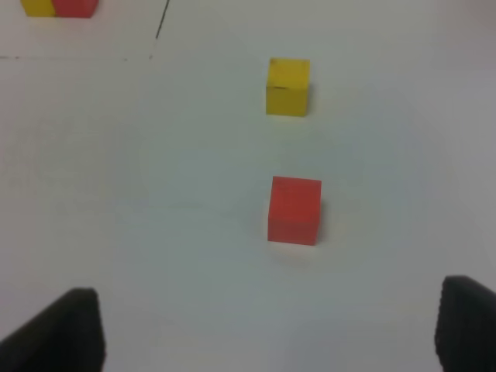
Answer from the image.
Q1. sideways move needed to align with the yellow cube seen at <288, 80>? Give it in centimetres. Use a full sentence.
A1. The left-right offset of the yellow cube seen at <288, 80> with respect to the end effector is 4.6 centimeters right.

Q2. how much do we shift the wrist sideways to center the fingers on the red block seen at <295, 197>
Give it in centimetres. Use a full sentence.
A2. The arm's lateral step to align the jaws with the red block seen at <295, 197> is 4.2 centimeters right.

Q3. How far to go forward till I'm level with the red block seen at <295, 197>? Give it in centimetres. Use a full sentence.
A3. The remaining forward travel before the fingers are even with the red block seen at <295, 197> is 24.4 centimeters.

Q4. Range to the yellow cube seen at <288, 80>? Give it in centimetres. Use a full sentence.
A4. The distance between the camera and the yellow cube seen at <288, 80> comes out to 45.3 centimeters.

